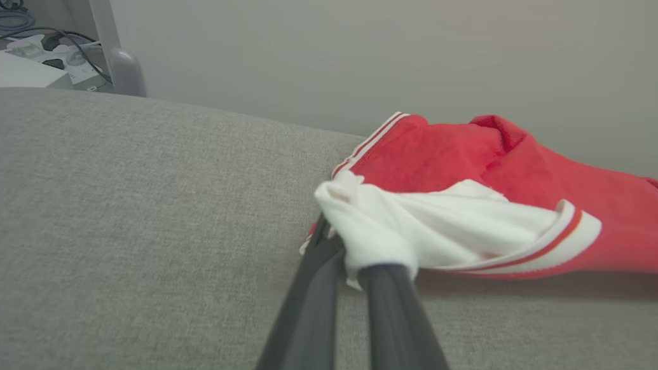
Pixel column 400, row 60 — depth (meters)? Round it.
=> ~0.41 meters
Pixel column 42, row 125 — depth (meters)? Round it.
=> ~0.20 meters
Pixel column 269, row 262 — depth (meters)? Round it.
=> ~0.17 meters
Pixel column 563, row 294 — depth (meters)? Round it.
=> ~0.20 meters
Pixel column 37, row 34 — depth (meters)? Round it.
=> ~0.75 meters
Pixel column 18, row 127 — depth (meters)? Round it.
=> ~0.20 meters
